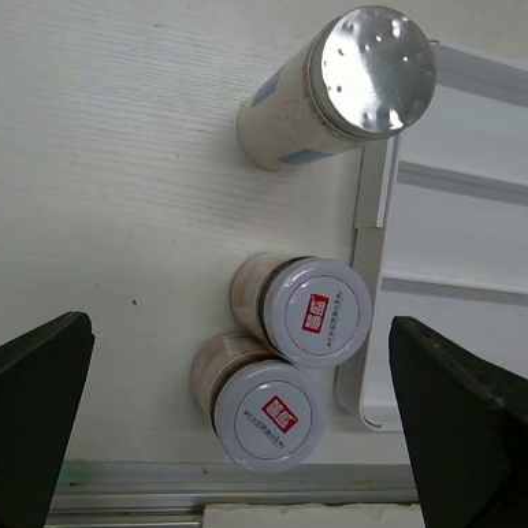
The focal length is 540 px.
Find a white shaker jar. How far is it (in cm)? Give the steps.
Location: (359, 84)
Edges: (298, 53), (377, 139)
Apparent span = √((377 − 298)² + (139 − 53)²) = 117 px
Actual span ≈ 5.4 cm
Depth = focal length × actual span / apparent span = 540 × 5.4 / 117 = 24.9 cm
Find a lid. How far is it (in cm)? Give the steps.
Location: (268, 417)
Edges: (230, 456), (308, 377)
Apparent span = √((308 − 230)² + (456 − 377)²) = 111 px
Actual span ≈ 5.9 cm
Depth = focal length × actual span / apparent span = 540 × 5.9 / 111 = 28.7 cm
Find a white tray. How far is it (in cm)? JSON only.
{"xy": [517, 214], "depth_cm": 43.3}
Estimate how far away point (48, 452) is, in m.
0.122
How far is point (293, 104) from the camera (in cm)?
26.1
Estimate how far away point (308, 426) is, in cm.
29.7
